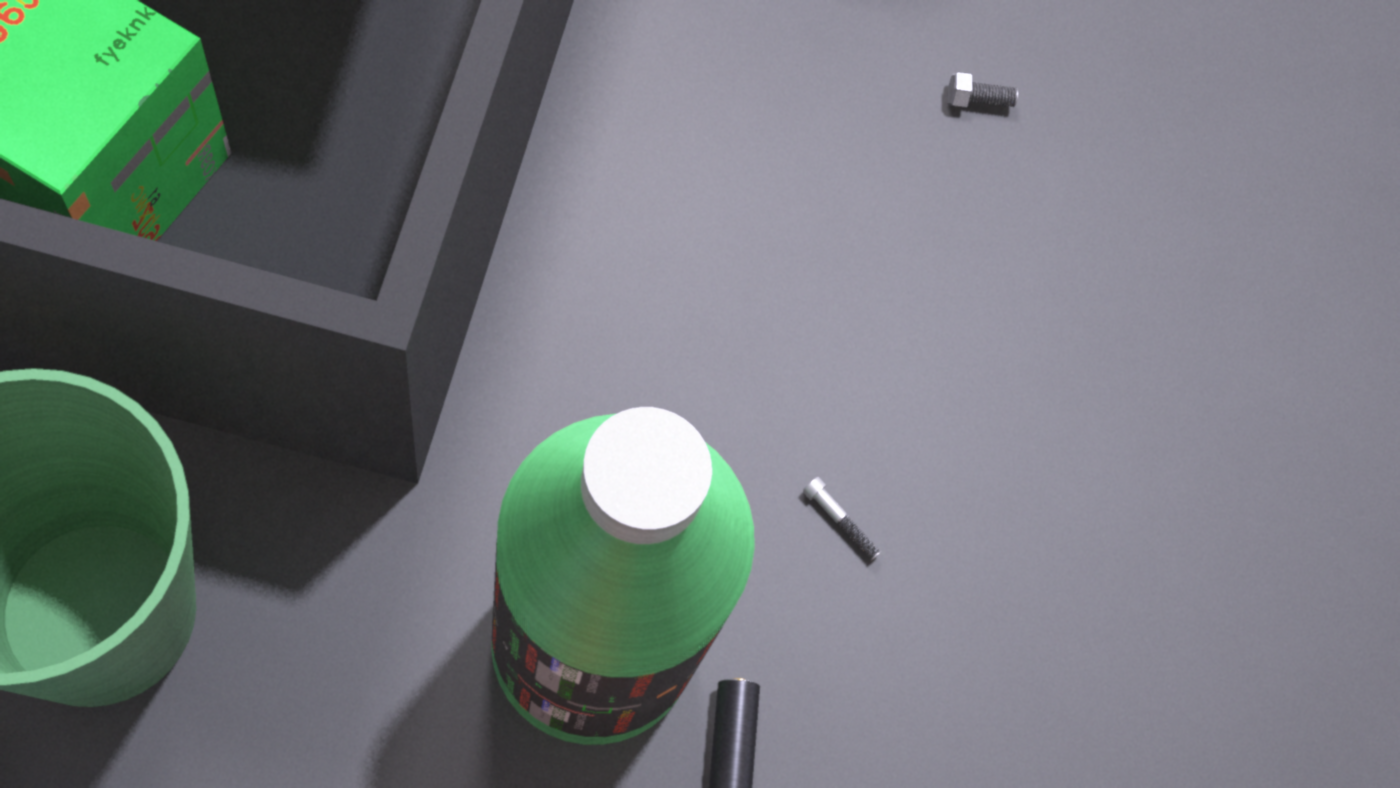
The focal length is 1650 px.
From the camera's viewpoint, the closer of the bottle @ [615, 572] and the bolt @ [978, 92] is the bottle.
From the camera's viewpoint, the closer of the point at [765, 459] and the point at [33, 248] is the point at [33, 248].
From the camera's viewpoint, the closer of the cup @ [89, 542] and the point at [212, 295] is the point at [212, 295].
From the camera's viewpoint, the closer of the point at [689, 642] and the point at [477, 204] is the point at [689, 642].
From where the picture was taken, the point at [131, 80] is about 52.4 centimetres away.
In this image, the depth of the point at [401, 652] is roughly 54.9 centimetres.
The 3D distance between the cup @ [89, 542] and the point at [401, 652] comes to 10.9 centimetres.
